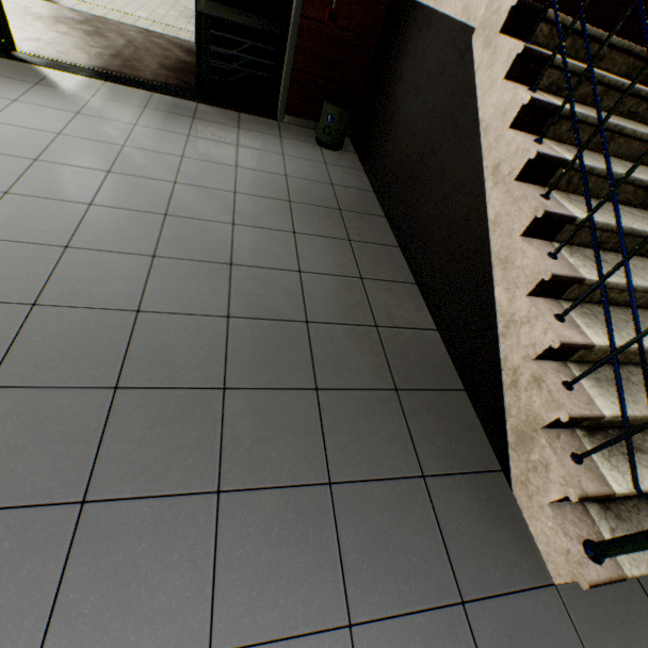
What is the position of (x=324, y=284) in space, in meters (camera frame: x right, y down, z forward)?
(0.00, -0.30, 2.55)

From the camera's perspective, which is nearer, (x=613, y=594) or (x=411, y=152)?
(x=613, y=594)

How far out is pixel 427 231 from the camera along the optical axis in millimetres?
2907

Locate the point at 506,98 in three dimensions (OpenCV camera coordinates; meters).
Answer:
(1.09, -1.34, 2.00)

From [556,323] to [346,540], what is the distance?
4.73ft

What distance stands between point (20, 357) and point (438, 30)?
3.87m

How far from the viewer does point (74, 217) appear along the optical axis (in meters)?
2.32

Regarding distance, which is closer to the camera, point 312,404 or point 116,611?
point 116,611

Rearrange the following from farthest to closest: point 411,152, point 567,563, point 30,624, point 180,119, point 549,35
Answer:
point 180,119 > point 411,152 > point 549,35 > point 567,563 > point 30,624

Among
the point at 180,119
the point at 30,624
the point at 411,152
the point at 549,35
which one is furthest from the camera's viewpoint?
the point at 180,119

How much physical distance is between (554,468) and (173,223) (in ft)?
9.20

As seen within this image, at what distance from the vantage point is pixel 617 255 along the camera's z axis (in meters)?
2.06

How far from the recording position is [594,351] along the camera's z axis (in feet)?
5.83

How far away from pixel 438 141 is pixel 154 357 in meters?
2.72

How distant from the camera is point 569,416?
5.13ft

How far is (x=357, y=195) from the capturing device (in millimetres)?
3637

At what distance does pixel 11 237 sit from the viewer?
2077 mm

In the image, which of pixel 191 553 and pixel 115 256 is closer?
pixel 191 553

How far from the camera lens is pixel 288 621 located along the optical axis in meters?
1.26

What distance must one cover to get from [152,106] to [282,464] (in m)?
4.18

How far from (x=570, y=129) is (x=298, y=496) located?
2576mm

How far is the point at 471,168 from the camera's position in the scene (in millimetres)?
2416

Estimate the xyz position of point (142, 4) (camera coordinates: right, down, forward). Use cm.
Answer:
(-497, -873, 915)
